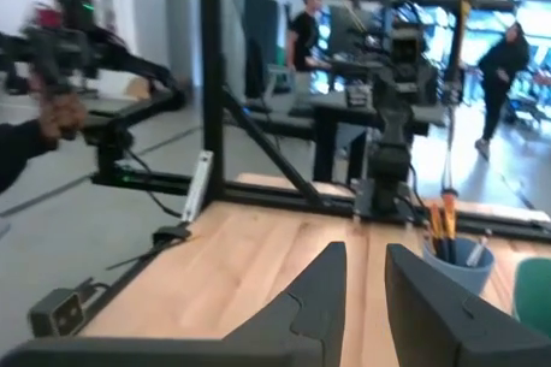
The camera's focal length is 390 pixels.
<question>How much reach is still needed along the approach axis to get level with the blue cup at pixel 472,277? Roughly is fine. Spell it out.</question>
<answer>Two hundred eighty-seven millimetres.</answer>
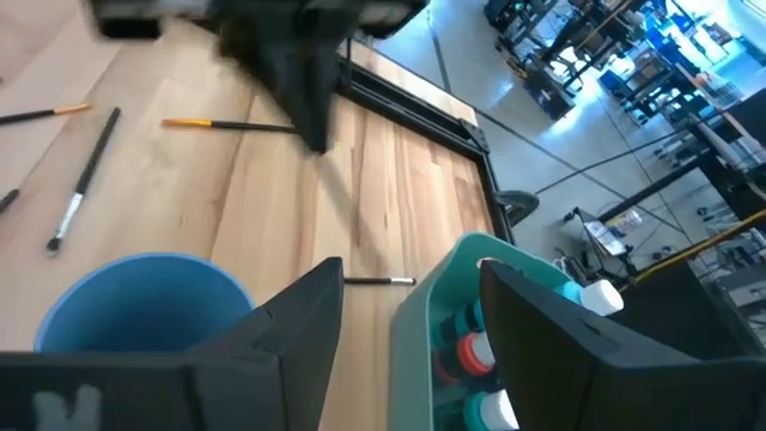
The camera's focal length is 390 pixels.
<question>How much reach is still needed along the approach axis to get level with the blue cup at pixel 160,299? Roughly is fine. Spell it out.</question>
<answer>Eighty-four millimetres.</answer>
